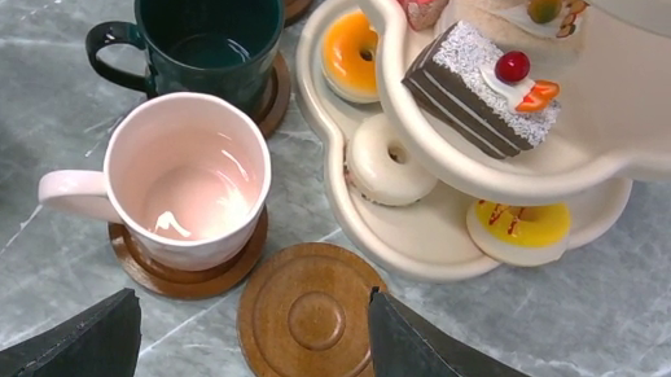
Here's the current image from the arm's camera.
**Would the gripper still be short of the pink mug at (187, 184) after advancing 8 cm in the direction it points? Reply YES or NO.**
YES

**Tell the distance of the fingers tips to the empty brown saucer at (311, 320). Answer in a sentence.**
From the fingertips, the distance to the empty brown saucer at (311, 320) comes to 20.7 cm.

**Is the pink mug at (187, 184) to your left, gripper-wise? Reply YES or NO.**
YES

